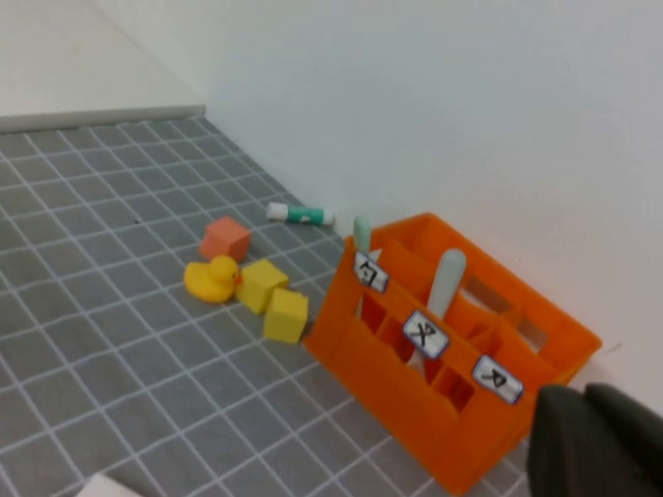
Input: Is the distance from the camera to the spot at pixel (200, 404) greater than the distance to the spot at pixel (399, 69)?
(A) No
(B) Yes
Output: A
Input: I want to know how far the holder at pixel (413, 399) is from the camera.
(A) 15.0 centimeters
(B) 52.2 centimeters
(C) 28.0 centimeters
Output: B
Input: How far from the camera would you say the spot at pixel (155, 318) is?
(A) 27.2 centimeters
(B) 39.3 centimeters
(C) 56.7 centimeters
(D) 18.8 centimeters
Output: C
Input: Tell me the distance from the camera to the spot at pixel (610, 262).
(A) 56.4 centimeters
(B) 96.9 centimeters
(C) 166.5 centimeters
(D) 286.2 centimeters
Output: A
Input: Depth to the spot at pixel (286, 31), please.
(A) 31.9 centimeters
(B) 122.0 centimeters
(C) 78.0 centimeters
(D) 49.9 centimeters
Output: C
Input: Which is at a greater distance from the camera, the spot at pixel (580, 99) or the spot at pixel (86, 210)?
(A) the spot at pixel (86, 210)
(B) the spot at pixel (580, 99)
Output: A
